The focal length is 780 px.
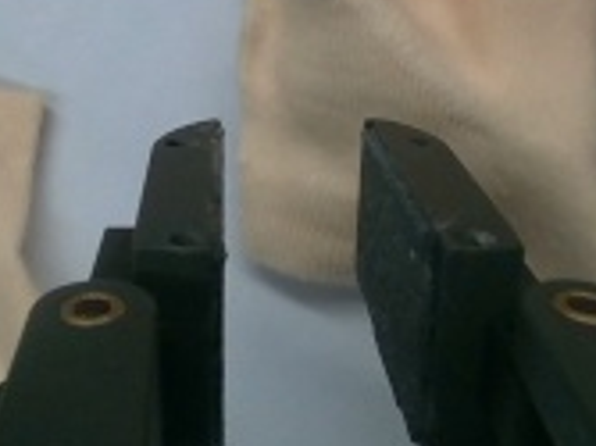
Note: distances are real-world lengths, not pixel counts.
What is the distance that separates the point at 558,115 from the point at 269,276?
0.062 m

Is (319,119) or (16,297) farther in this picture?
(16,297)

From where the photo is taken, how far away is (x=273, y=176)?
0.139 m

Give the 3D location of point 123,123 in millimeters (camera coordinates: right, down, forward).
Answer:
(-40, -23, 171)

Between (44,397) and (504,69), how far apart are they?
0.099 metres

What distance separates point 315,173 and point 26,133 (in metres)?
0.073

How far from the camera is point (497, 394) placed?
0.079 metres

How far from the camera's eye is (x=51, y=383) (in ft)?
0.203

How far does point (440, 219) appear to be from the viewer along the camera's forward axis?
0.080 metres

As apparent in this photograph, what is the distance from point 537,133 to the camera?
121 millimetres

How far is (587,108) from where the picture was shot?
4.93 inches

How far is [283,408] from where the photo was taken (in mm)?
148

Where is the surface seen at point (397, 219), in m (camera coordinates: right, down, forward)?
(0.011, -0.001, 0.087)

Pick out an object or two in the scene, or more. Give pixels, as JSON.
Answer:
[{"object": "folded sock", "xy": [412, 41]}]

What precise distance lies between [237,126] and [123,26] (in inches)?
1.60

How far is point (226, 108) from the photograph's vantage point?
168 mm

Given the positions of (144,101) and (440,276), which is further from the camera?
(144,101)

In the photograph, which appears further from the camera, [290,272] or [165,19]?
[165,19]
